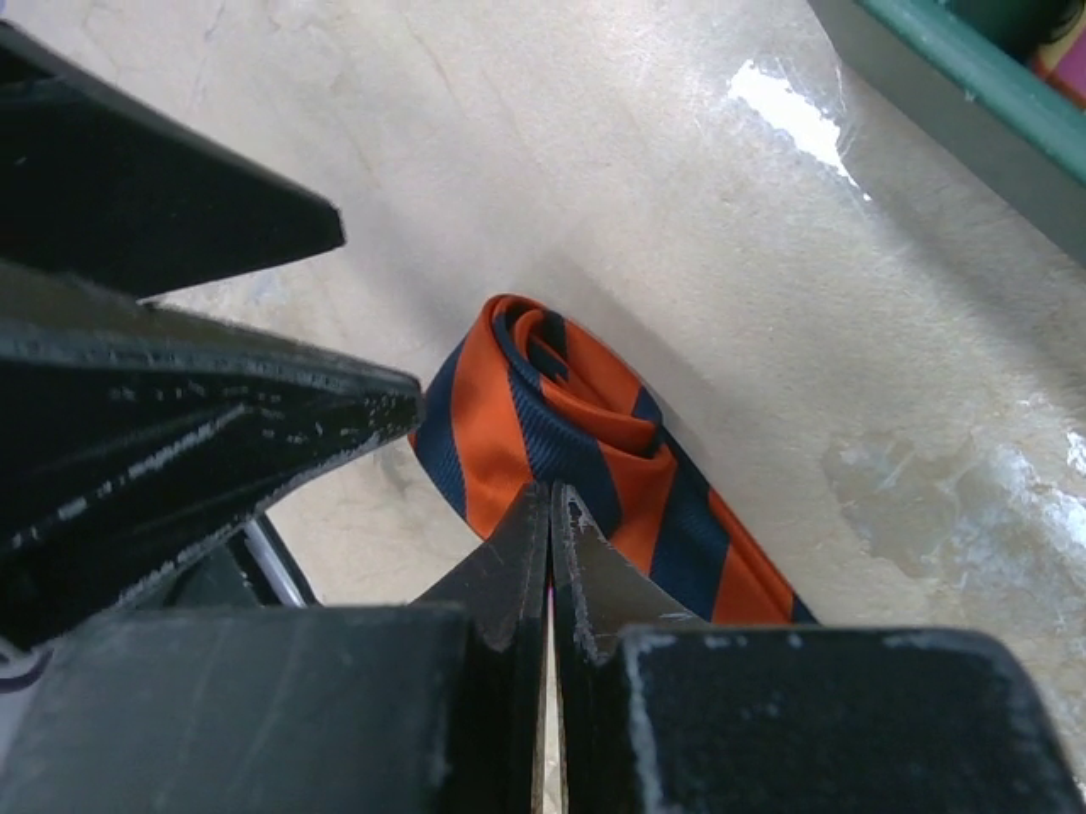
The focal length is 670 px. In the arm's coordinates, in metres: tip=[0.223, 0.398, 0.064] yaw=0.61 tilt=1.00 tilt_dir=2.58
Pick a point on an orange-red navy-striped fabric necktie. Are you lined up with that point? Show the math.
Orange-red navy-striped fabric necktie: pixel (530, 402)
Going straight down, the gripper lands at: (643, 481)
Gap right in the image ≈ -0.006 m
Gap up in the image ≈ 0.021 m
Image right, in the arm's axes = (cos(yaw), sin(yaw)) = (cos(0.61), sin(0.61)) = (0.820, 0.573)
Image up, in the arm's axes = (-sin(yaw), cos(yaw)) = (-0.573, 0.820)
Move = gap right × image right + gap up × image up = -0.006 × (0.820, 0.573) + 0.021 × (-0.573, 0.820) = (-0.017, 0.014) m
Goal = tip + move = (0.223, 0.398) + (-0.017, 0.014) = (0.206, 0.412) m
Length of the move = √((-0.017)² + 0.014²) = 0.022 m
Lined up (within 0.02 m)? 0.022 ≥ 0.02, so no
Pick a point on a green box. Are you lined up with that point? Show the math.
Green box: pixel (978, 100)
Going straight down, the gripper lands at: (643, 481)
Gap right in the image ≈ 0.081 m
Gap up in the image ≈ 0.055 m
Image right, in the arm's axes = (cos(yaw), sin(yaw)) = (cos(0.61), sin(0.61)) = (0.820, 0.573)
Image up, in the arm's axes = (-sin(yaw), cos(yaw)) = (-0.573, 0.820)
Move = gap right × image right + gap up × image up = 0.081 × (0.820, 0.573) + 0.055 × (-0.573, 0.820) = (0.035, 0.092) m
Goal = tip + move = (0.223, 0.398) + (0.035, 0.092) = (0.258, 0.490) m
Length of the move = √(0.035² + 0.092²) = 0.098 m
Lined up (within 0.02 m)? 0.098 ≥ 0.02, so no
